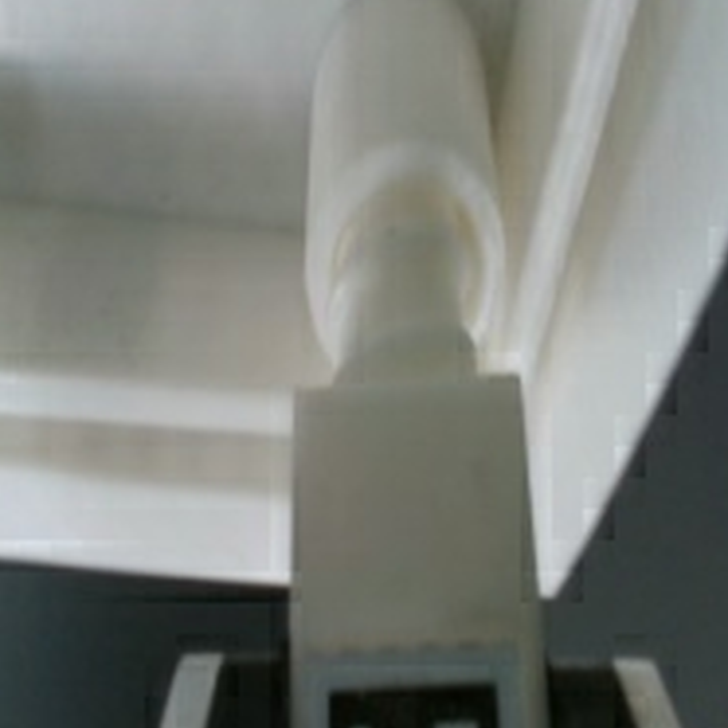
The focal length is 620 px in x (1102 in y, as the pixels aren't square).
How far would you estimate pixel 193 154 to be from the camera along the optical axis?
12.3cm

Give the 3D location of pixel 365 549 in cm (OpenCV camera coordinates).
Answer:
(0.0, 1.3, 7.5)

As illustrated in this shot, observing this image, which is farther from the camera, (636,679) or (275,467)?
(275,467)

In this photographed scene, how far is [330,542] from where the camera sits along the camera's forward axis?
0.075 metres

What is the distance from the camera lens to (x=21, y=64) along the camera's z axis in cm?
11.4

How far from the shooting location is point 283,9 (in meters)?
0.110

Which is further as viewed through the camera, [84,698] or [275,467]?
[84,698]

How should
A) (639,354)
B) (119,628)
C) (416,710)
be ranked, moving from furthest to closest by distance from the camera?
(119,628) > (639,354) > (416,710)

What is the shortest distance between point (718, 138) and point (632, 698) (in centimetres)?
5.0

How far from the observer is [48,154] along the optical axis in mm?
122

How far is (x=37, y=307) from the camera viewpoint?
11.8 centimetres

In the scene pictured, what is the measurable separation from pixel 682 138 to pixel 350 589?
0.208ft

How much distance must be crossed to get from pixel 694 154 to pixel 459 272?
4.0 cm

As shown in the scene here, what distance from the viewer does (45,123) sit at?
11.9 cm

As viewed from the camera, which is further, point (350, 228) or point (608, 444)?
point (608, 444)

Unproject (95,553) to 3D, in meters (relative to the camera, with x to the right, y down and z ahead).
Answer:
(-0.060, 0.024, 0.140)

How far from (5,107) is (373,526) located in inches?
3.50

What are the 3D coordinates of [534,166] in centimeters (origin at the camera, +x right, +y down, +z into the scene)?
(2.9, -1.9, 10.5)

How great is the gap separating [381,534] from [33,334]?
0.077m

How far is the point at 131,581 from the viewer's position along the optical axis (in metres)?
0.196

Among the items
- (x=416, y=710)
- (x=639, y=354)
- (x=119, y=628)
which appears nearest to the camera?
(x=416, y=710)

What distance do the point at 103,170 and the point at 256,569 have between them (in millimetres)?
58

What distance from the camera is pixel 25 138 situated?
0.120 meters
